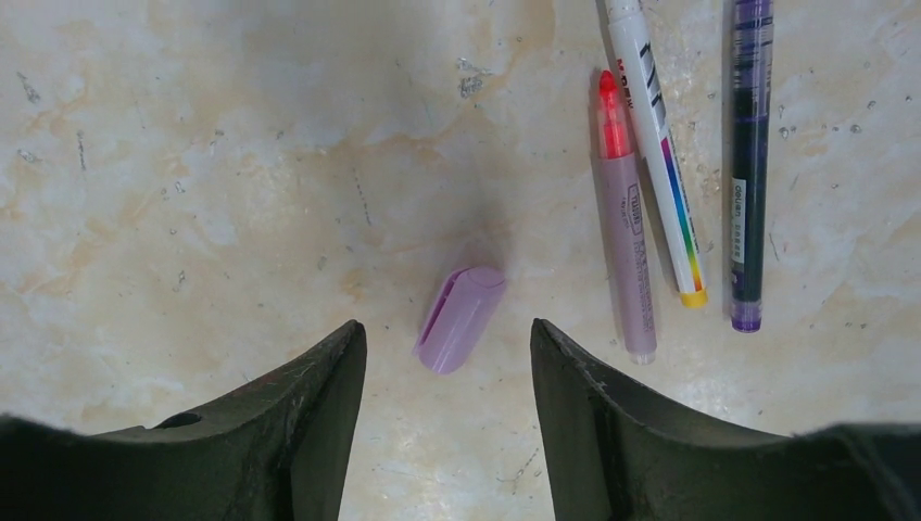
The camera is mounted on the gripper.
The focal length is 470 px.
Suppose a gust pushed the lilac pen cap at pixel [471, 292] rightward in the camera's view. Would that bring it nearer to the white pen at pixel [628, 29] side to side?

yes

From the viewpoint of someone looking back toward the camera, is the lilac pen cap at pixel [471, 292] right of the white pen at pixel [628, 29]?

yes

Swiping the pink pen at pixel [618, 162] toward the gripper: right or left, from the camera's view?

left

